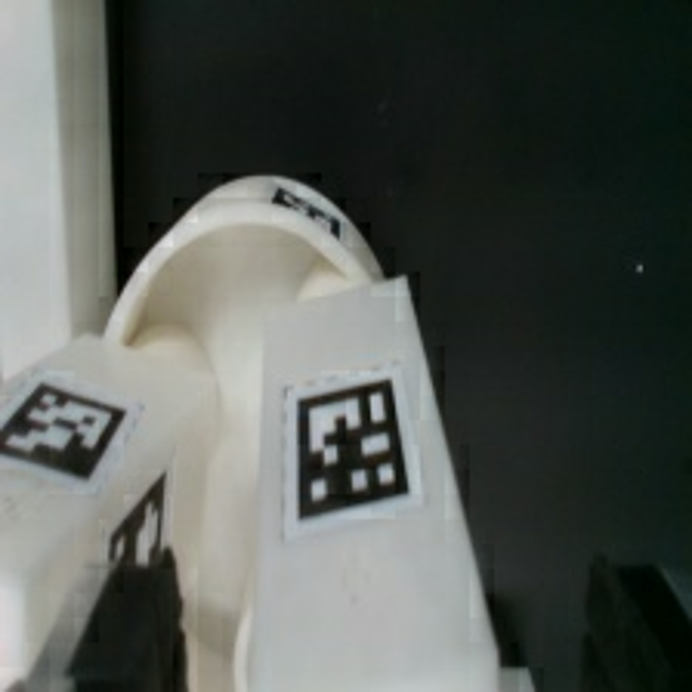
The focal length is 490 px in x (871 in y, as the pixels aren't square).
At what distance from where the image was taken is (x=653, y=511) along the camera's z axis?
183 millimetres

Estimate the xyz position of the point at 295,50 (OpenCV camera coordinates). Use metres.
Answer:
(-0.018, -0.052, 0.155)

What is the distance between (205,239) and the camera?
139mm

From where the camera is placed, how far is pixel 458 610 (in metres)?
0.071

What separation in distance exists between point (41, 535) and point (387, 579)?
6.0 centimetres

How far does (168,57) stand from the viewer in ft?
0.506

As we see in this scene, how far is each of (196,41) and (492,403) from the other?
0.397 ft

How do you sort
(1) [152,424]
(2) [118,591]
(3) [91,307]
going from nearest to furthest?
1. (2) [118,591]
2. (1) [152,424]
3. (3) [91,307]

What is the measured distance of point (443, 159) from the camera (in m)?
0.161

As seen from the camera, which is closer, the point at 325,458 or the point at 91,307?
the point at 325,458

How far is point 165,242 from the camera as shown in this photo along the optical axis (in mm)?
130

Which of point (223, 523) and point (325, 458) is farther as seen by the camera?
point (223, 523)

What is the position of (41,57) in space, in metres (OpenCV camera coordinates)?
(-0.079, -0.041, 0.124)

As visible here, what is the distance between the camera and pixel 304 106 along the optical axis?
157 millimetres

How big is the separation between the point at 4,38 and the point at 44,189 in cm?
2.3

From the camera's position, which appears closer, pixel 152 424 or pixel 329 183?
pixel 152 424

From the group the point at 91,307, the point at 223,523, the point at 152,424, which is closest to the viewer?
the point at 152,424

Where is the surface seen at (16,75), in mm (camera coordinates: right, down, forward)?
(-85, -38, 124)

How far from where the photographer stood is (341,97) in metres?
0.157

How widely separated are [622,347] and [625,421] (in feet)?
0.053

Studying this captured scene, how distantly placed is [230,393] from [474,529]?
0.094 metres

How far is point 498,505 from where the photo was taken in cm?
18.1

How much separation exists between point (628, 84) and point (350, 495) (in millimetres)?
131
